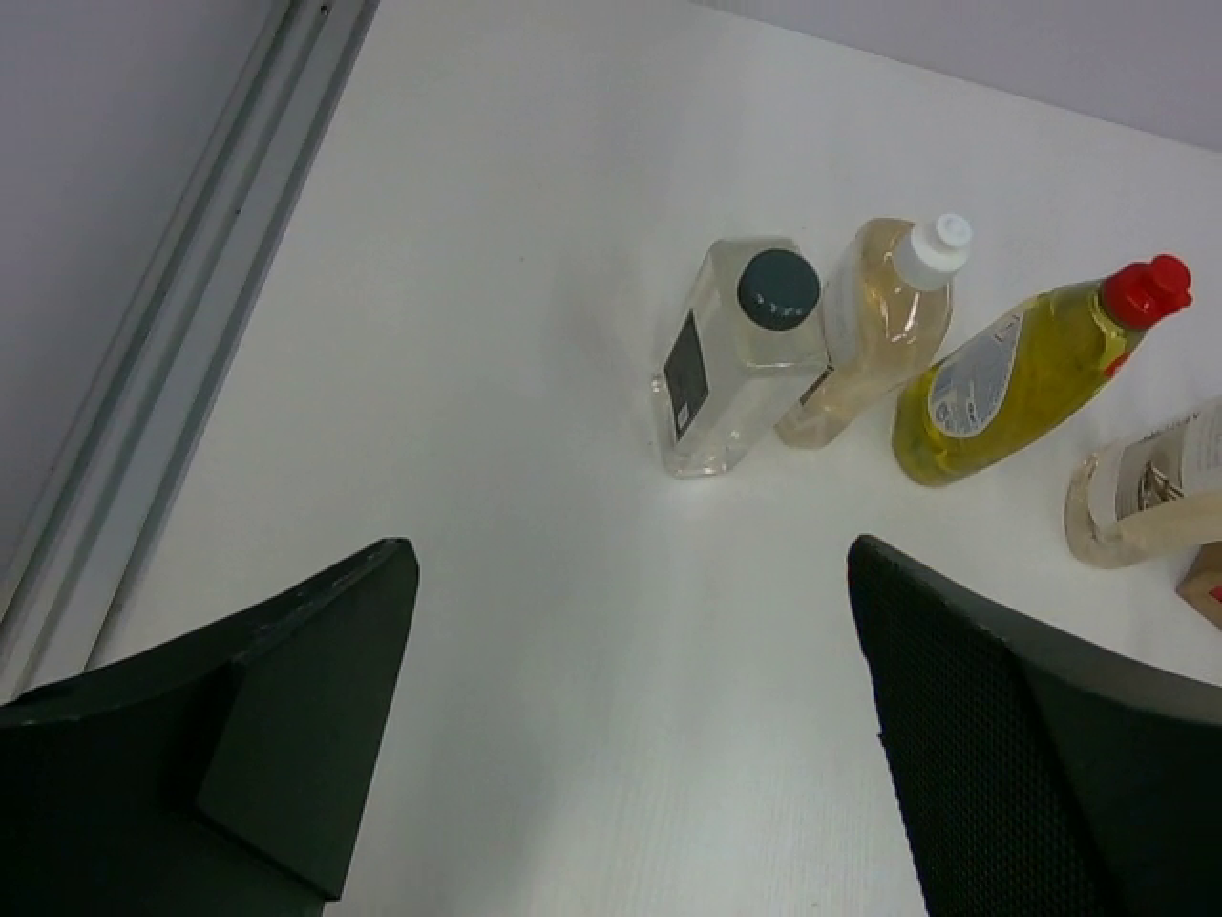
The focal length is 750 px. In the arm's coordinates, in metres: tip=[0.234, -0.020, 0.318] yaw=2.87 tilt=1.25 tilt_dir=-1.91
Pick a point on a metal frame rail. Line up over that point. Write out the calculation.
Metal frame rail: pixel (172, 383)
Spot straight below the gripper: (539, 682)
Offset right in the image ≈ -0.235 m
Offset up in the image ≈ 0.174 m
Image right, in the arm's axes = (cos(yaw), sin(yaw)) = (cos(2.87), sin(2.87)) = (-0.963, 0.268)
Image up, in the arm's axes = (-sin(yaw), cos(yaw)) = (-0.268, -0.963)
Move = offset right · image right + offset up · image up = -0.235 · (-0.963, 0.268) + 0.174 · (-0.268, -0.963) = (0.180, -0.231) m
Goal = tip + move = (0.234, -0.020) + (0.180, -0.231) = (0.414, -0.251) m
Distance to move = √(0.180² + (-0.231)²) = 0.293 m
Lined up before moving (within 0.02 m)? 0.293 ≥ 0.02, so no
